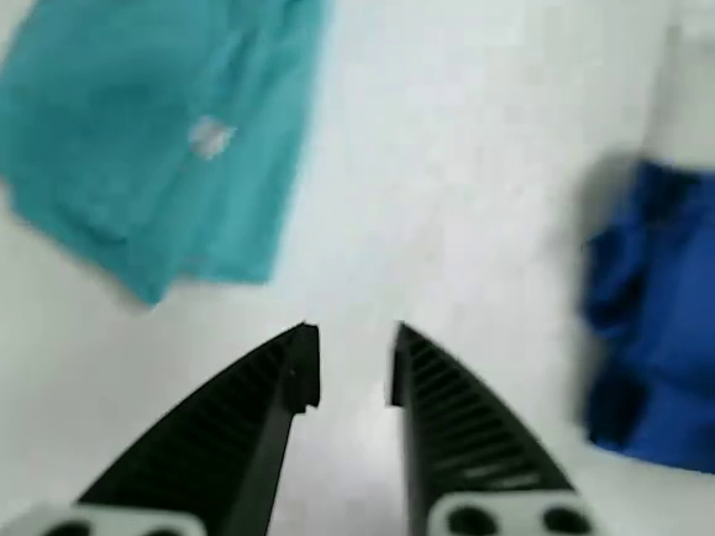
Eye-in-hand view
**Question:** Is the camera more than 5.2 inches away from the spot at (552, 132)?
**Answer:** yes

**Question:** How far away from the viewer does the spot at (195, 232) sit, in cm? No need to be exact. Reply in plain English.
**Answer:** The depth of the spot at (195, 232) is 25 centimetres.

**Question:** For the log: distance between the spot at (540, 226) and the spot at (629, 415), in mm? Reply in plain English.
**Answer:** Going straight from the spot at (540, 226) to the spot at (629, 415) covers 92 millimetres.

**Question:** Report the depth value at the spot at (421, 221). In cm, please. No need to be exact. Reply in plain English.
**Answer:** The distance from the camera to the spot at (421, 221) is 26 centimetres.

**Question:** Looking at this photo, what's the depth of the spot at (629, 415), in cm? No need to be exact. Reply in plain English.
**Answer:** From the lens, the spot at (629, 415) is about 25 centimetres away.

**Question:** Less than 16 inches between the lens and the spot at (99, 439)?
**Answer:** yes

